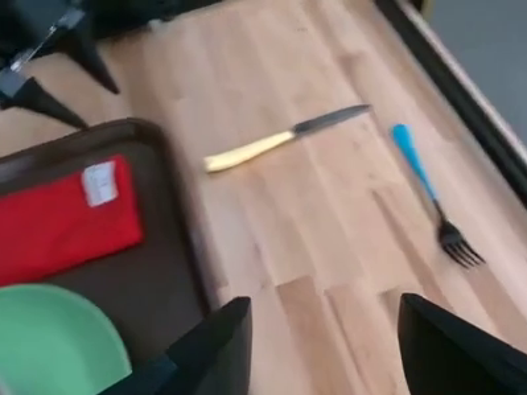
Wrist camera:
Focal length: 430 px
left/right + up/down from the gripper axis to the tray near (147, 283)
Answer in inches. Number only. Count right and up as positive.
(-6.0, -5.6)
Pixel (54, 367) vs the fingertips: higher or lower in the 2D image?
lower
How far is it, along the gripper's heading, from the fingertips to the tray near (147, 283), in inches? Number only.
12.0
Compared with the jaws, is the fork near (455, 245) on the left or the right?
right
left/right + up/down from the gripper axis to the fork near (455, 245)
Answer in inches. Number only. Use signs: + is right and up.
(6.3, -4.0)
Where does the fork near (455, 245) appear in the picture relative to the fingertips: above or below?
above
